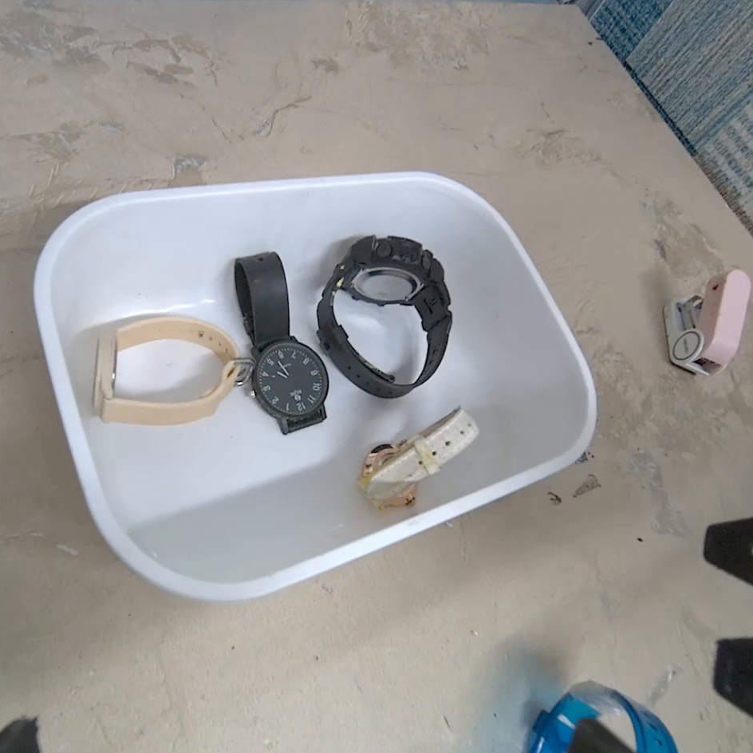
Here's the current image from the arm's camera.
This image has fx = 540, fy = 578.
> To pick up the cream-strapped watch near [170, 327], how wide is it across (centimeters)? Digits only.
7.2
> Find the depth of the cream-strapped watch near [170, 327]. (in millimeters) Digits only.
263
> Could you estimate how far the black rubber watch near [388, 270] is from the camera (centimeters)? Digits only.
28.8
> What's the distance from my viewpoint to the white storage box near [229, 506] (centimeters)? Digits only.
25.1
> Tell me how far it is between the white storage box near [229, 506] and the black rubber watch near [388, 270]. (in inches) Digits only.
5.7
